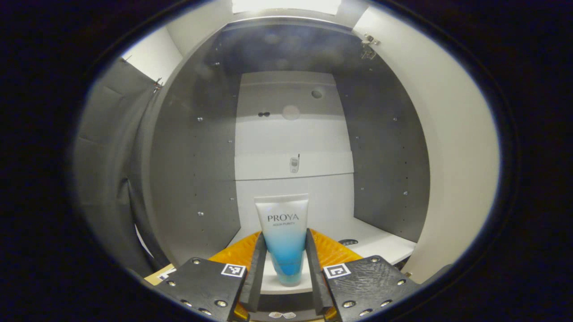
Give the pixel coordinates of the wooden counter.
I don't see any wooden counter in this image.
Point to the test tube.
No test tube in view, so I can't say.
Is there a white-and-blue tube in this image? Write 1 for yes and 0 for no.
1
